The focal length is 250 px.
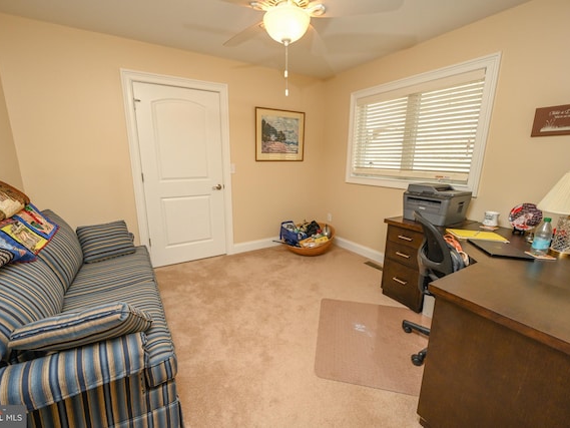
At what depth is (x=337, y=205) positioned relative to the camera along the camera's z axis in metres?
3.64

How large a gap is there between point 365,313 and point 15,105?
3.41 metres

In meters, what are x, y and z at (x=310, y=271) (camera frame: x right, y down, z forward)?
(0.28, 0.65, 2.88)

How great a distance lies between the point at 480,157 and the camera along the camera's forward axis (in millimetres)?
2187

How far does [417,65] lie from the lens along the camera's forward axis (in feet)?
8.29

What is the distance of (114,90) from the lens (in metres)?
2.39

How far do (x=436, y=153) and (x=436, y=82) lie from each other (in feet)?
2.15

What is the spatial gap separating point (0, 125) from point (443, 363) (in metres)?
3.28

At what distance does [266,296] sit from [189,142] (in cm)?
187

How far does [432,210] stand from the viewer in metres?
2.10

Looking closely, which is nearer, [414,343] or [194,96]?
[414,343]

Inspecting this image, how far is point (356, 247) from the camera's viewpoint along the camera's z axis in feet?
11.1

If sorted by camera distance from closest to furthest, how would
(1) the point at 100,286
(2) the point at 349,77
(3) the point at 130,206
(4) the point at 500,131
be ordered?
1. (1) the point at 100,286
2. (4) the point at 500,131
3. (3) the point at 130,206
4. (2) the point at 349,77

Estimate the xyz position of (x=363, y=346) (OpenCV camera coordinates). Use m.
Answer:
(0.53, 0.91, 1.76)

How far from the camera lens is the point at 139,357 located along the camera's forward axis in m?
0.91

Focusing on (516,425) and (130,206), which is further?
(130,206)

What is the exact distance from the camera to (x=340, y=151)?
349 centimetres

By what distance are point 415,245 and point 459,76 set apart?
153 centimetres

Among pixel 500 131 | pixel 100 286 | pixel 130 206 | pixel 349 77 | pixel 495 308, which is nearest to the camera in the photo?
pixel 495 308

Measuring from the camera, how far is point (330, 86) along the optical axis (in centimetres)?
350

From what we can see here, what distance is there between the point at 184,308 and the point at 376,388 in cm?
155

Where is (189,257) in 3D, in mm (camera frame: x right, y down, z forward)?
(-1176, 529, 3076)

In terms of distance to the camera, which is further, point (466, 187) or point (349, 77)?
point (349, 77)
